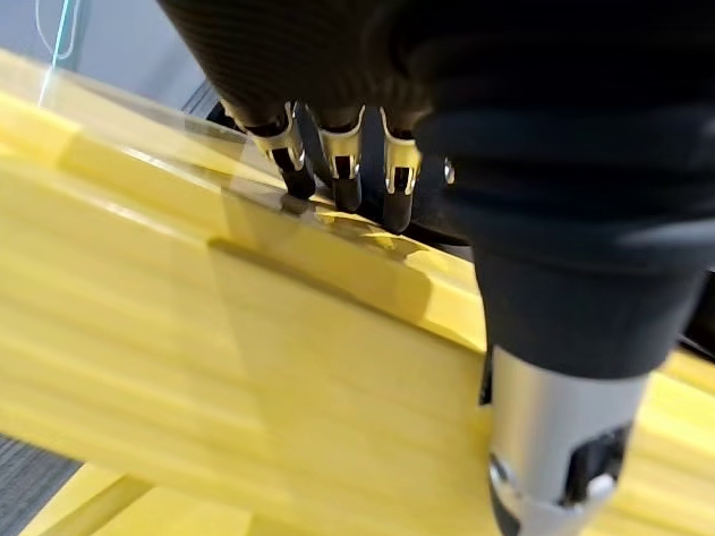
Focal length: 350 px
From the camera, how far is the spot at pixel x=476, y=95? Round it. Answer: Around 5 cm.
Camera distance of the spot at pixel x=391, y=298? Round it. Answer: Roughly 8 cm.
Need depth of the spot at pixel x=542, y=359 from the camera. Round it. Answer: 6 cm from the camera.
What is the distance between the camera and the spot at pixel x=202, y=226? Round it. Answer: The depth is 8 cm.
